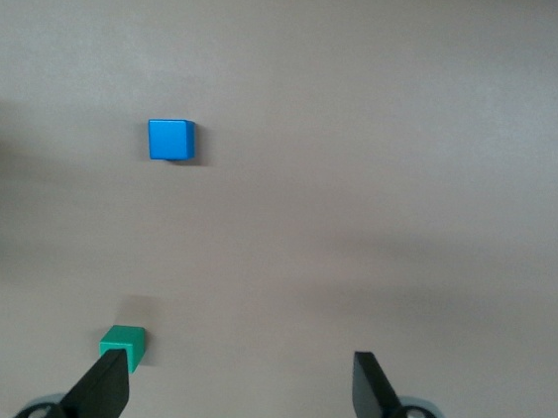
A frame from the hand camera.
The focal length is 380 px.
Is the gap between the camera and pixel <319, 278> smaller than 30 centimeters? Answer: no
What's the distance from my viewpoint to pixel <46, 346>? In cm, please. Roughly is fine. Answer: ~59 centimeters
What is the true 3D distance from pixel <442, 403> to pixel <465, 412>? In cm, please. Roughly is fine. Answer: ~4 centimeters
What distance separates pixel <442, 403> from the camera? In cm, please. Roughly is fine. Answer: ~62 centimeters
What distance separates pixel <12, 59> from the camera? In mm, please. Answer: ~503 millimeters
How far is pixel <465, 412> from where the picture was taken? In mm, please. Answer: ~627 millimeters
